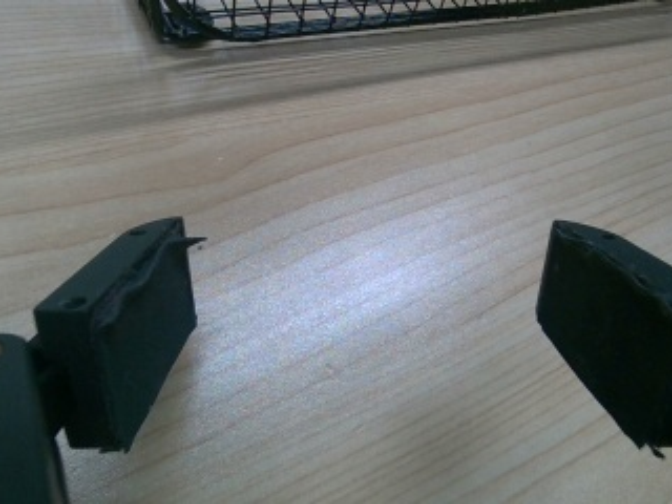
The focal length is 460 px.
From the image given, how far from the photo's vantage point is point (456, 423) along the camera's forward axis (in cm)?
12.0

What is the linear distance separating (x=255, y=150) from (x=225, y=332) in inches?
2.46

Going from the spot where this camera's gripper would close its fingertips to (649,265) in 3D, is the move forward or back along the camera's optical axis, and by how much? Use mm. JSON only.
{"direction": "back", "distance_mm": 40}

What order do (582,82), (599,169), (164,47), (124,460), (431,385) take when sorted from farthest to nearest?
(582,82) > (599,169) > (164,47) > (431,385) > (124,460)

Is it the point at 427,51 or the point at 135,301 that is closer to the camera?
the point at 135,301

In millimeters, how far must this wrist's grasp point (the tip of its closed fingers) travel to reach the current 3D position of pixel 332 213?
37

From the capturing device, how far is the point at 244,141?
150mm

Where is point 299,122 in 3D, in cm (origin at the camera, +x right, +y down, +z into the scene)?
(-1.3, -4.5, 15.9)

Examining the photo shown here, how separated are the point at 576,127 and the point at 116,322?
197 mm

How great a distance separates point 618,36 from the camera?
24.5 cm

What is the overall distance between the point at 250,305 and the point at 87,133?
0.07 m

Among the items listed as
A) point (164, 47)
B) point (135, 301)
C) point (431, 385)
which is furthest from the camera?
point (164, 47)

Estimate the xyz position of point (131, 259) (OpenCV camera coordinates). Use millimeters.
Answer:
(-36, 1, 80)

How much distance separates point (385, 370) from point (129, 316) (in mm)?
71

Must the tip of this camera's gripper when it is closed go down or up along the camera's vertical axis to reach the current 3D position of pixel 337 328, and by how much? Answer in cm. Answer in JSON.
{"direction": "down", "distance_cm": 1.9}

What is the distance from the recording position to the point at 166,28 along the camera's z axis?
15.7 cm

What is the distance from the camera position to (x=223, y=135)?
14.9 cm

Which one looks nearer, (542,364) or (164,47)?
(542,364)

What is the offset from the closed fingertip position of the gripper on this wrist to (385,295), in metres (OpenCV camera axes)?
(0.004, 0.011, 0.022)

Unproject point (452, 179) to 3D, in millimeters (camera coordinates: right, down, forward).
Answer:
(42, -26, 163)

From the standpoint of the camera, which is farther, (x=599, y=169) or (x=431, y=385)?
(x=599, y=169)

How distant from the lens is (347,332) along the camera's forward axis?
125 millimetres

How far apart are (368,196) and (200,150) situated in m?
0.06

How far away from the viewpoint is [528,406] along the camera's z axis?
12.7 cm

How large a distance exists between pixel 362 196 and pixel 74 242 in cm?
8.5

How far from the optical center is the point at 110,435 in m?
0.07

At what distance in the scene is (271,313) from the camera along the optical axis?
123 mm
